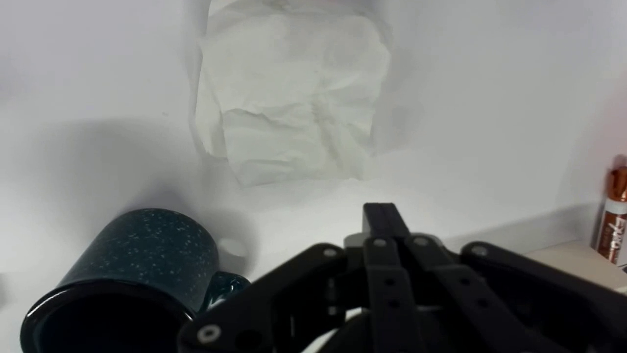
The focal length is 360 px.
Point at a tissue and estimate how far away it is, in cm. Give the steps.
Position in the image: (294, 93)
Edge pixels: (198, 86), (377, 100)
Span in pixels = √((377 - 198)² + (100 - 86)²) = 180 px
True span ≈ 12.5 cm
Depth = focal length · true span / span in pixels = 360 · 12.5 / 180 = 25.0 cm
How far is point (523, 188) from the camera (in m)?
0.306
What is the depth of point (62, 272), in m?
0.295
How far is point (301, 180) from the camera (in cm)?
28.0
